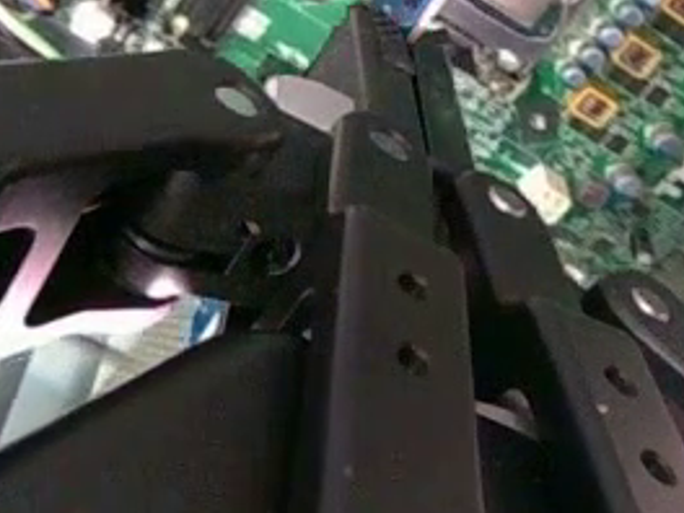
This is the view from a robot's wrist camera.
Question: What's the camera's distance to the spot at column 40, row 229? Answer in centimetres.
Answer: 9.9 cm.

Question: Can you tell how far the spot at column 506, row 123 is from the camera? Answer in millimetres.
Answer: 292 mm.

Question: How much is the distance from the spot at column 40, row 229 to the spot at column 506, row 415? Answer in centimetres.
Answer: 4.8 cm.

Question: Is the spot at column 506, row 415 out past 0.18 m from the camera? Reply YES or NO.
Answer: NO.

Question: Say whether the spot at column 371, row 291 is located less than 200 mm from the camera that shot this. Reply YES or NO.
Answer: YES.

